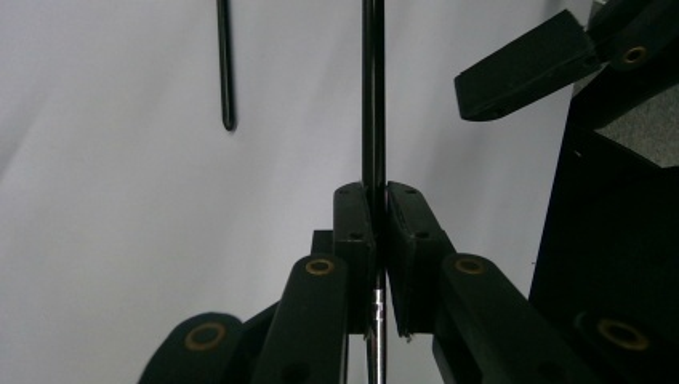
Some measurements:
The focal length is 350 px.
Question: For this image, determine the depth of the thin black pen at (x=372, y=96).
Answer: 8.9 centimetres from the camera.

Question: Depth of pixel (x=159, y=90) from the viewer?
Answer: It's 20.2 centimetres away.

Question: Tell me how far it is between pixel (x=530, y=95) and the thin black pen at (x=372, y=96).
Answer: 5.5 centimetres

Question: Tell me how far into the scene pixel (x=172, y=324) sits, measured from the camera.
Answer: It's about 18.0 centimetres away.

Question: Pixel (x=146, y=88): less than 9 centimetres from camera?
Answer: no

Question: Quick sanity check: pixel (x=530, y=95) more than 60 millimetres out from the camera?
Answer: yes

